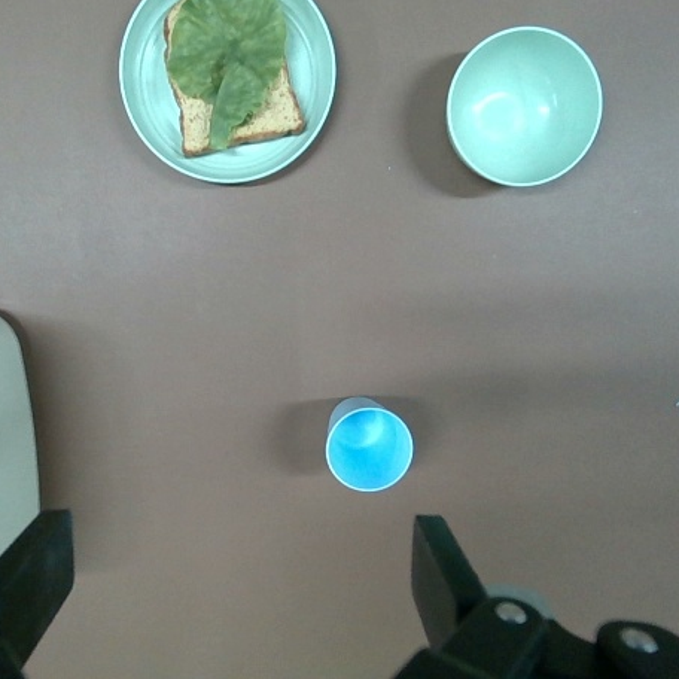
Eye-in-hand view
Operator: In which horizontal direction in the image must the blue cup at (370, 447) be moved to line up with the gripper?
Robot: left
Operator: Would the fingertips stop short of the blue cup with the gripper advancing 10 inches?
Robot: yes
